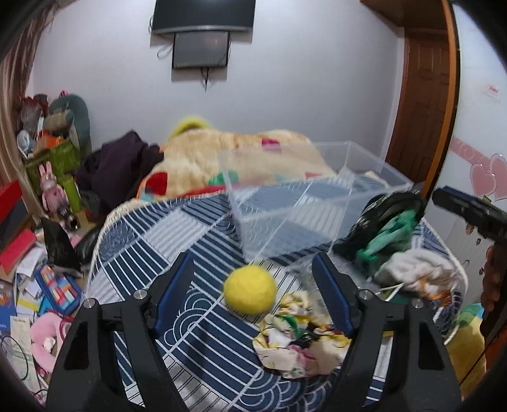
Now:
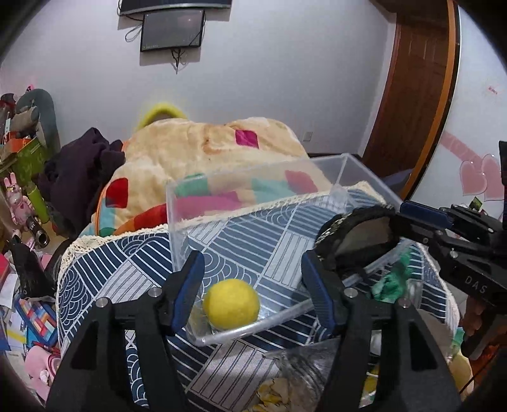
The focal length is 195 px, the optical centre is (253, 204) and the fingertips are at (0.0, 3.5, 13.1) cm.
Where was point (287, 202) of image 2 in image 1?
[304, 180]
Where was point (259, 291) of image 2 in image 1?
[284, 227]
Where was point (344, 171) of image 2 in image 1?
[349, 156]
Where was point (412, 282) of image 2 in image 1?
[414, 235]
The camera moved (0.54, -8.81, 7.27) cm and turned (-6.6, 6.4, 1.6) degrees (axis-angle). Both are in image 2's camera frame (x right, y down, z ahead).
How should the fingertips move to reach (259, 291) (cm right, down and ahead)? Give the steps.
Match in image 1: (284, 227)
Lens distortion: too large to triangulate
Depth by eye ~ 18.6 cm
Right of the camera ~ 0.6 cm
Down from the camera ~ 8.9 cm
From the fingertips = (right, down, depth) - fingertips = (0.6, 8.9, 18.6) - (0.0, 3.5, 13.1) = (0.6, 5.4, 5.5) cm
Between the fingers? no
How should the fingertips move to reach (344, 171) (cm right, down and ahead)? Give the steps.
Match in image 1: (349, 156)
Lens distortion: too large to triangulate
Depth by eye ~ 27.3 cm
Right of the camera ~ 13.8 cm
Down from the camera ~ -5.1 cm
From the fingertips = (right, down, depth) - fingertips = (13.8, -5.1, 27.3) - (0.0, 3.5, 13.1) = (13.8, -8.6, 14.2) cm
Between the fingers? no
